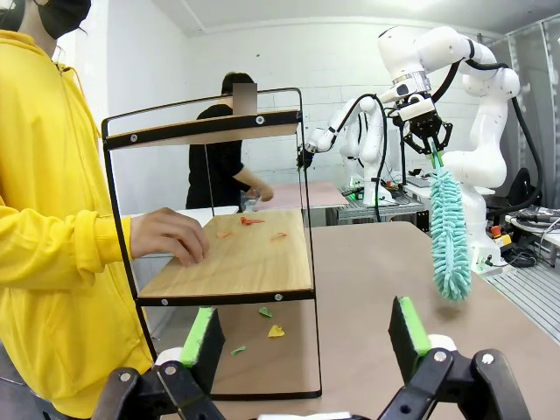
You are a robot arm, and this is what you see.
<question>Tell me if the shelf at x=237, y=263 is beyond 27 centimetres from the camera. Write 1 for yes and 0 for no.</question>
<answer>1</answer>
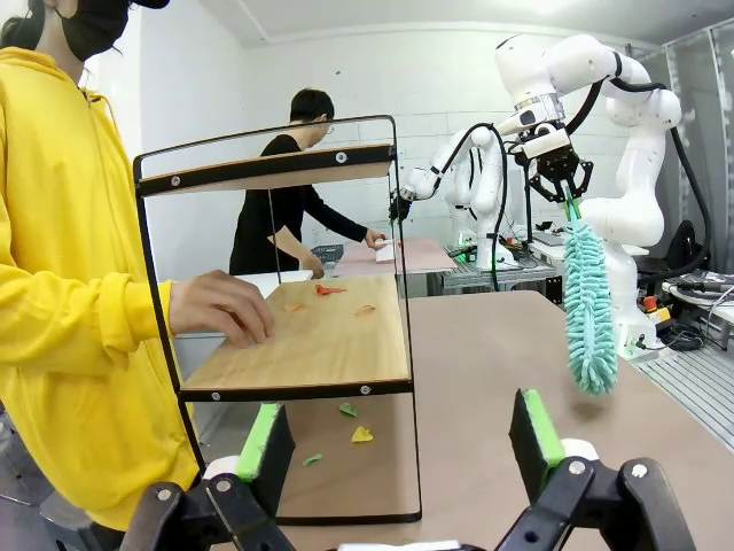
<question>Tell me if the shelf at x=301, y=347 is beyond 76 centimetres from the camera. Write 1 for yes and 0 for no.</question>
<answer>0</answer>
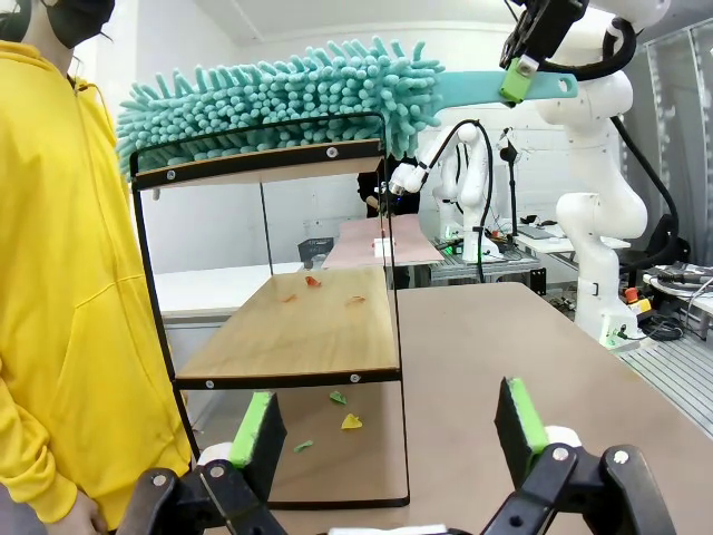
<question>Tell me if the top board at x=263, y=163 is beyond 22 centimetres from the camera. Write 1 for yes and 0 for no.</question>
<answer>1</answer>
